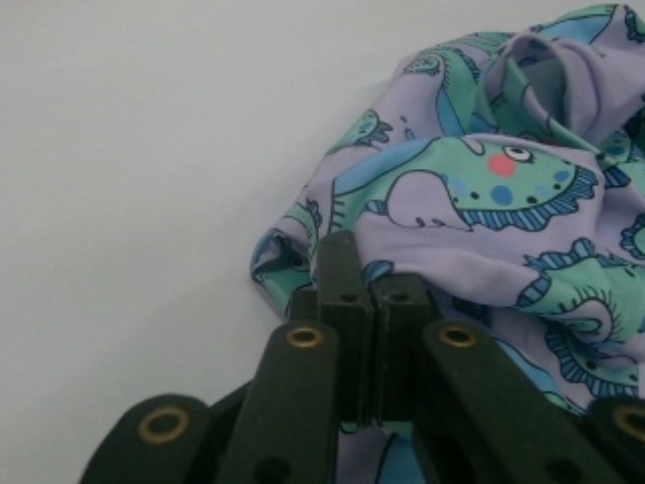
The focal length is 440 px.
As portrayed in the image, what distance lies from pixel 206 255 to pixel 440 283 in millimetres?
93

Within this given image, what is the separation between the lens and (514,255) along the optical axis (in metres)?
0.099

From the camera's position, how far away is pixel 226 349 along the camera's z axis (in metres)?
0.136

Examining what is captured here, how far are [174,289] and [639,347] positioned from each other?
133 mm

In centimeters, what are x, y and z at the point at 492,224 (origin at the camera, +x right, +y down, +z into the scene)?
(3.9, -0.4, 10.2)

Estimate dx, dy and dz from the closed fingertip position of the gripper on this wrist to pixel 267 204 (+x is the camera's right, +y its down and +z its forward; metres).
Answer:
(-0.029, -0.023, 0.062)

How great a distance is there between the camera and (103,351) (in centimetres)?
13.1

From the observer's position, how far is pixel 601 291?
0.318 ft

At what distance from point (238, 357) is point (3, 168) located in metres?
0.130

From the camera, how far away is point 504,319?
12.0cm

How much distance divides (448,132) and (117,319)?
13.0 centimetres

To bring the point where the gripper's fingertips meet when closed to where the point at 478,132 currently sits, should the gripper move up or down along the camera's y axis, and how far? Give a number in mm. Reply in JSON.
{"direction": "up", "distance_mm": 49}

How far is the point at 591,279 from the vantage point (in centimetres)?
9.8

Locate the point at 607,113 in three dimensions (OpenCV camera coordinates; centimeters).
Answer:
(9.7, -4.3, 15.0)

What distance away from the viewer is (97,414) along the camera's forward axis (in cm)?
11.9

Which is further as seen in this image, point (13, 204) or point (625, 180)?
point (13, 204)

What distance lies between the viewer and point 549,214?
4.18 inches

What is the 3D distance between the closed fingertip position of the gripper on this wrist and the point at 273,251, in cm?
3.8

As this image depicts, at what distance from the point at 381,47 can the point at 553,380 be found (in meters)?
0.224

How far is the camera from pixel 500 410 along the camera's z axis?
0.056m

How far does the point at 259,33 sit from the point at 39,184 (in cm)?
16.1

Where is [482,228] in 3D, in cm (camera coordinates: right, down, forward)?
(3.6, -0.3, 10.1)

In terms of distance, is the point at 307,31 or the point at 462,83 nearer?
the point at 462,83

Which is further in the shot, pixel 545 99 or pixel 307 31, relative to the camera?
pixel 307 31

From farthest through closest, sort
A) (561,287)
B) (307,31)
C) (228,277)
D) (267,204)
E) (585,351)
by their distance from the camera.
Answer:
(307,31) > (267,204) > (228,277) > (585,351) > (561,287)

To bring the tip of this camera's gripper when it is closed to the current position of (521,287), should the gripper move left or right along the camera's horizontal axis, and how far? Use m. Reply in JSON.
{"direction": "right", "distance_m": 0.035}

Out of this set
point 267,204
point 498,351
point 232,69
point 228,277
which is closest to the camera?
point 498,351
